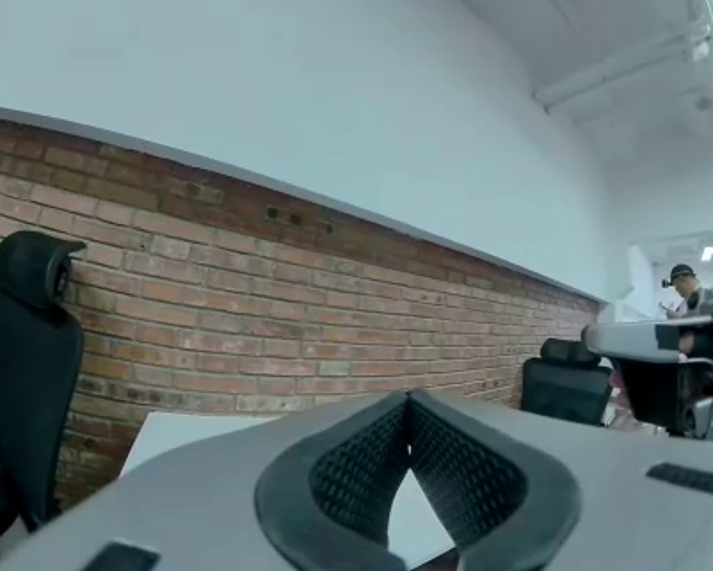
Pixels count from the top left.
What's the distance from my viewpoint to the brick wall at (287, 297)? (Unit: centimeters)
84.9 centimeters
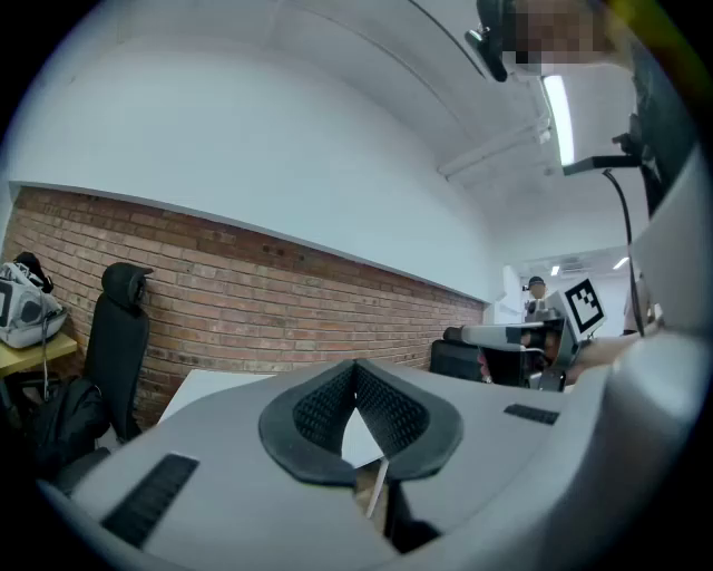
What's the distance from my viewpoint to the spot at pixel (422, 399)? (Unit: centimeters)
6.1 centimeters
